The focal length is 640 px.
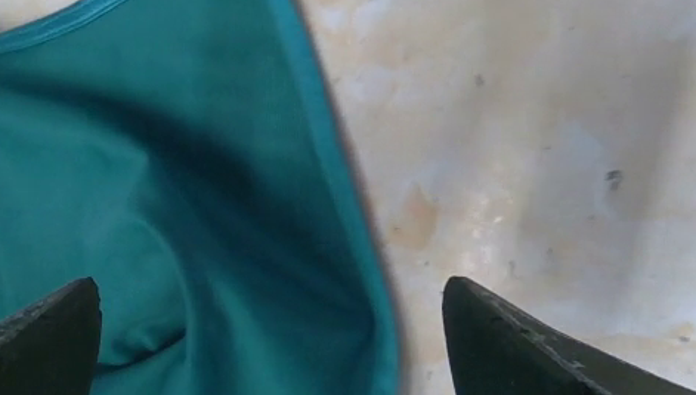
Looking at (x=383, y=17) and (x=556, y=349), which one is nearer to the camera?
(x=556, y=349)

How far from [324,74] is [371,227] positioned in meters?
0.051

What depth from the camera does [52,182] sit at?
0.760ft

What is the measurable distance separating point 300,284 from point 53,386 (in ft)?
0.347

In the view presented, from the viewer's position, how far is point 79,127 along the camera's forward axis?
0.728 ft

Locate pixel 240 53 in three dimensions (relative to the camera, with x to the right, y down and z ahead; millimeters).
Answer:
(-36, -48, 212)

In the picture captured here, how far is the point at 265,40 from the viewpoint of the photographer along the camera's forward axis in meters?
0.207

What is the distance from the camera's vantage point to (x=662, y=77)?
16.6cm

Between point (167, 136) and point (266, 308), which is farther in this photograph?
point (167, 136)

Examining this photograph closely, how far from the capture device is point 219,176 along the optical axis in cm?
22.2

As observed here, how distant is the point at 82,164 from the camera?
22.6cm

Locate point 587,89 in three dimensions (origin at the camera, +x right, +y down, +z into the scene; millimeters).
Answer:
(62, -28, 174)

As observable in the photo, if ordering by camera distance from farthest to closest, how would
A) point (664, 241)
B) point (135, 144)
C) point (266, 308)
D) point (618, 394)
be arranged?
point (135, 144) > point (266, 308) > point (664, 241) > point (618, 394)

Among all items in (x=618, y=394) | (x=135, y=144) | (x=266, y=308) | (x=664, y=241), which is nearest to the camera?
(x=618, y=394)

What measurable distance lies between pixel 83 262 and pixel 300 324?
0.091 meters

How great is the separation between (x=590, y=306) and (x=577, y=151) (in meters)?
0.044

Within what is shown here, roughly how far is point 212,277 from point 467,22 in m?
0.104

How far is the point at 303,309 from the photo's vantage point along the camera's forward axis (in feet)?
0.673

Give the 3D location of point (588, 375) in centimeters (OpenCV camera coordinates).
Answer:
(3.3, 2.5, 9.1)

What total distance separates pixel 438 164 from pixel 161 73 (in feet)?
0.345

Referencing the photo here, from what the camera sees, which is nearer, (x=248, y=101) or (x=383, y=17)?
(x=383, y=17)

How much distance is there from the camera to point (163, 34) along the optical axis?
0.730ft

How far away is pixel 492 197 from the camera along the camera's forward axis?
7.46 inches
